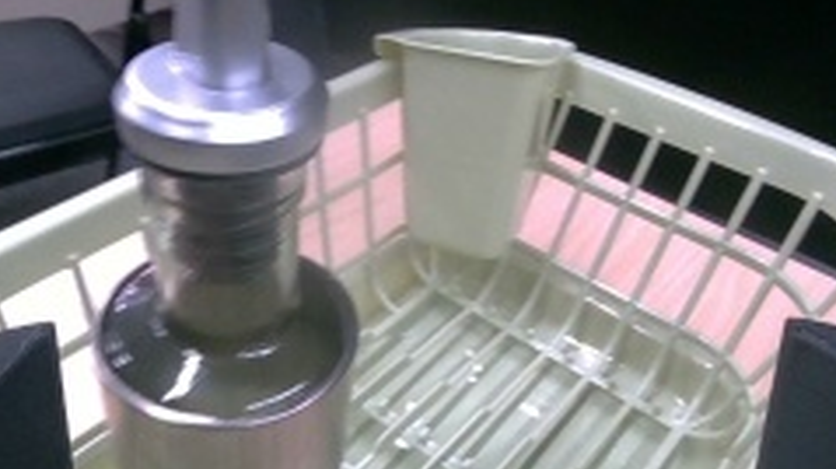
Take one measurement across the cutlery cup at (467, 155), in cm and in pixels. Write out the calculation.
Physical size ~ 10.2 cm
Edge pixels: (459, 251), (479, 32)
Size in pixels = sqrt((479 - 459)**2 + (251 - 32)**2) = 220 px
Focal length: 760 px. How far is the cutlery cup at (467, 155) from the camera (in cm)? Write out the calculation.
Distance from the camera = focal length * physical size / size in pixels = 760 * 10.2 / 220 = 35.2 cm
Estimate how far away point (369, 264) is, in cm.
40.0
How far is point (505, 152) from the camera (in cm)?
33.5
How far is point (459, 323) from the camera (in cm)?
40.1
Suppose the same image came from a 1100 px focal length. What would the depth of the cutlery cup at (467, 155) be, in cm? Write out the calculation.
Distance from the camera = focal length * physical size / size in pixels = 1100 * 10.2 / 220 = 51.0 cm
